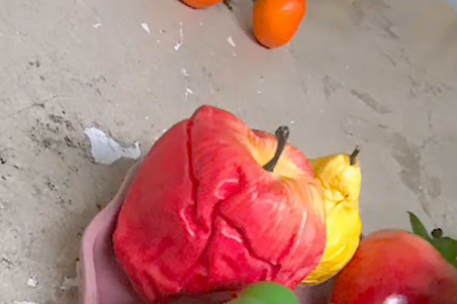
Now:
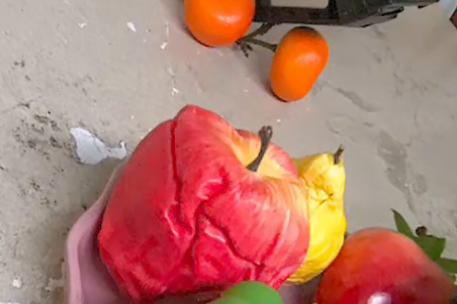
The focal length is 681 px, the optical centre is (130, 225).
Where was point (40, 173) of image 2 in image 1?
[55, 172]
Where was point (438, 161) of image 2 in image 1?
[452, 163]
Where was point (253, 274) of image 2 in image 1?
[269, 274]
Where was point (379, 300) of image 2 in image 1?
[395, 302]
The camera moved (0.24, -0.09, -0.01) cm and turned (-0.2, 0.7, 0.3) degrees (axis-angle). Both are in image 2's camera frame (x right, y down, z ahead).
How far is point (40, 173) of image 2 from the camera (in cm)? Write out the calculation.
Same point in image 1: (55, 172)
Lens distortion: small
Without the rotation = (55, 172) rotated by (0.2, -0.7, -0.3) degrees = (46, 170)
Parallax in x = 46 - 40 = 6 px, too small to triangulate
Estimated depth ≈ 29.5 cm
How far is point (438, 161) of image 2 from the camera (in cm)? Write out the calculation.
Same point in image 1: (452, 163)
Lens distortion: small
Without the rotation = (452, 163) rotated by (0.2, -0.7, -0.3) degrees = (442, 159)
Parallax in x = 442 - 438 = 4 px, too small to triangulate
Estimated depth ≈ 51.2 cm
